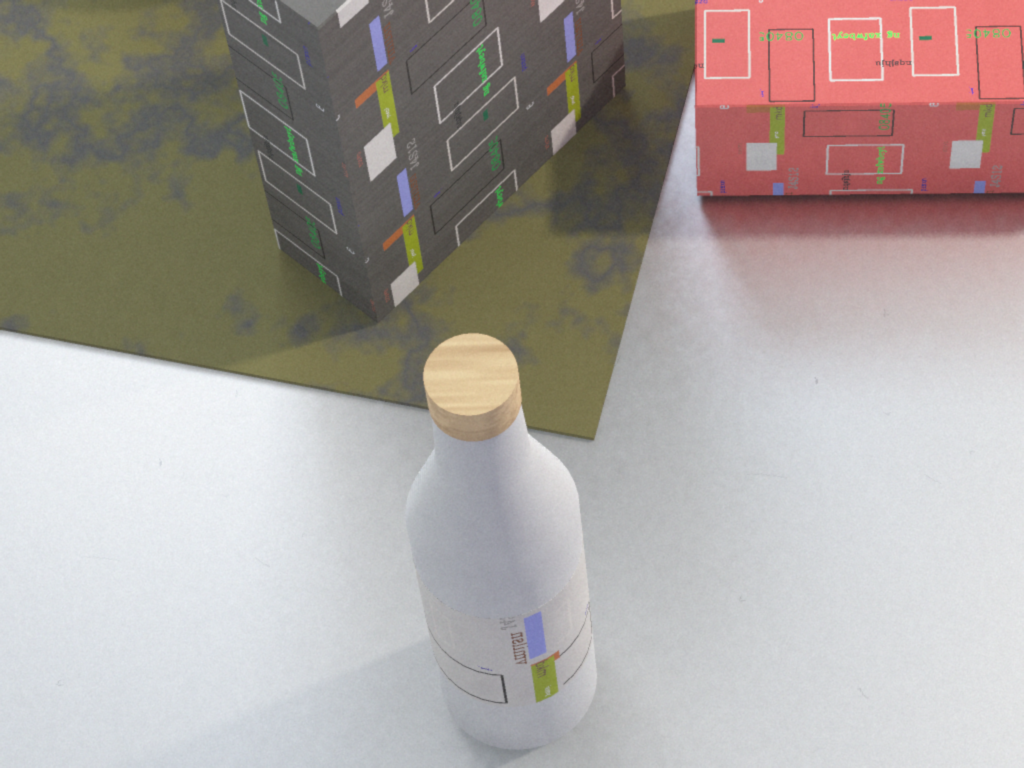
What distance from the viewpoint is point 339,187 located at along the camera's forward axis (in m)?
1.14

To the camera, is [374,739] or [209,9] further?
[209,9]

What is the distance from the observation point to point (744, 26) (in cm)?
119.8

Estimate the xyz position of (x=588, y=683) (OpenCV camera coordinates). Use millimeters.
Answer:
(29, 112, 1110)

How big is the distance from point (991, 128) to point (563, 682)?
0.29 metres

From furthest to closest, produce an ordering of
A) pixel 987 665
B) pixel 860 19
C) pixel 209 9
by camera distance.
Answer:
pixel 209 9 > pixel 860 19 > pixel 987 665

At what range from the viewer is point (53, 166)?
1266 mm

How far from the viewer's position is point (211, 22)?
129.9 cm

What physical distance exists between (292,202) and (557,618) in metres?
0.24

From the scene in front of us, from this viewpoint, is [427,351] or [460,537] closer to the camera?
[460,537]

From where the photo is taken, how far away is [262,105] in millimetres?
1133

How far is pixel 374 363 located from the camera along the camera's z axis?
1.21 metres

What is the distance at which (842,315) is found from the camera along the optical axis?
1.21 metres

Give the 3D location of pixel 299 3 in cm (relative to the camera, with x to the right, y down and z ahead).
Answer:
(-7.5, -13.5, 104.8)

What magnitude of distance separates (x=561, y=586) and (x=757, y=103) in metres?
0.25

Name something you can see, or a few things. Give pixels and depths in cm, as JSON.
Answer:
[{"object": "bottle", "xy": [499, 556], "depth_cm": 99.0}]

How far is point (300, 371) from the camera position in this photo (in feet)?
3.96

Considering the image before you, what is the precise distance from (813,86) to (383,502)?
23.8cm
